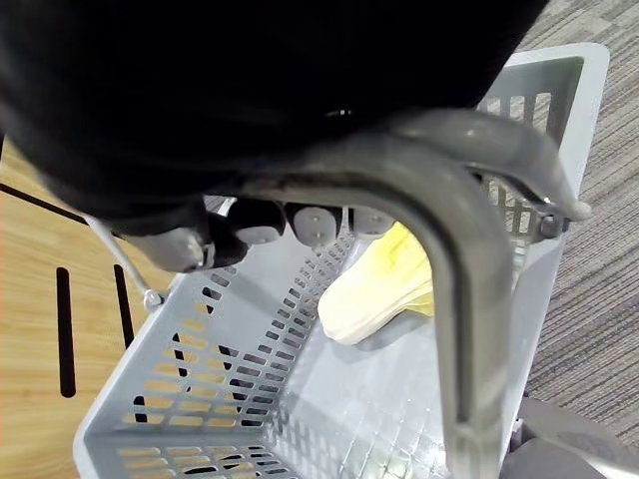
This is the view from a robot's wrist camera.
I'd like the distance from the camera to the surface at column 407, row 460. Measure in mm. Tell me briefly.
About 268 mm from the camera.
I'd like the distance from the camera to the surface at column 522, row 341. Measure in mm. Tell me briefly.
About 108 mm from the camera.
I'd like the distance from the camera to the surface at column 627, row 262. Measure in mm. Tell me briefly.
About 556 mm from the camera.
